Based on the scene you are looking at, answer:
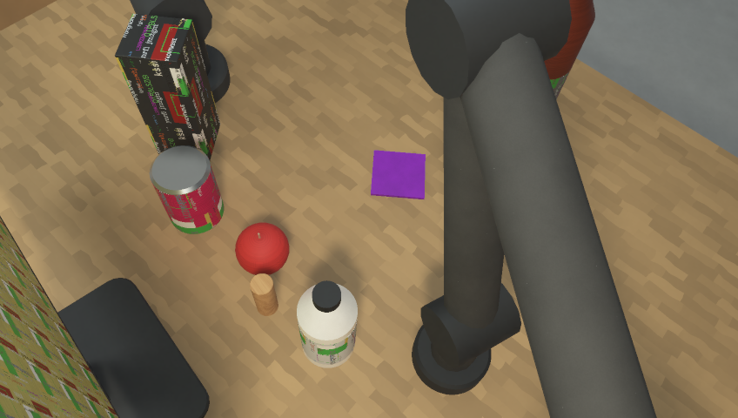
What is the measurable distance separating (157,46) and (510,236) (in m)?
0.530

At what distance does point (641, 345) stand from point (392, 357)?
1.055 feet

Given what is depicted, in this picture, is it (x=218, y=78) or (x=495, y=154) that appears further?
(x=218, y=78)

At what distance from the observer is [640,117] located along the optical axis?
3.101 feet

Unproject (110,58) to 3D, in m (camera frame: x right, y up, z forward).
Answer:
(-0.421, 0.244, 0.956)

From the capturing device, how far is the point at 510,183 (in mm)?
336

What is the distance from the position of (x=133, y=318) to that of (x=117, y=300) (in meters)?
0.034

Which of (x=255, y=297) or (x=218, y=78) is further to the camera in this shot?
(x=218, y=78)

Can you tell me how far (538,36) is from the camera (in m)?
0.356

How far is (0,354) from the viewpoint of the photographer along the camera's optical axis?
37.2cm

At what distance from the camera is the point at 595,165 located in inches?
35.19

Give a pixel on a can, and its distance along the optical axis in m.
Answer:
(187, 189), 0.712 m

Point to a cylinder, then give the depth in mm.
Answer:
(264, 294), 689 mm

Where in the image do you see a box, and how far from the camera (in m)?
(169, 82), 0.719 m

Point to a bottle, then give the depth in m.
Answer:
(327, 324), 0.617 m

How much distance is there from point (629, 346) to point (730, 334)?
1.850 ft

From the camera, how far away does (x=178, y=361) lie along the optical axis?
70.5 centimetres

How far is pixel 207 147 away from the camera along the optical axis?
845 millimetres

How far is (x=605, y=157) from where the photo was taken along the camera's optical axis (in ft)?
2.960

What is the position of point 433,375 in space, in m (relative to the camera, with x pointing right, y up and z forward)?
(0.076, -0.194, 0.686)

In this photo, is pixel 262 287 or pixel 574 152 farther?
pixel 574 152
